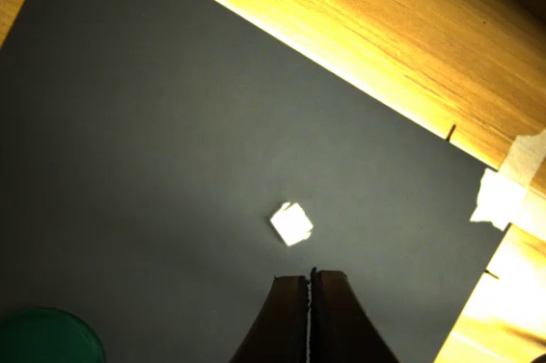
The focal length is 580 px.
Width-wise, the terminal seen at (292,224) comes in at 2.3 centimetres.
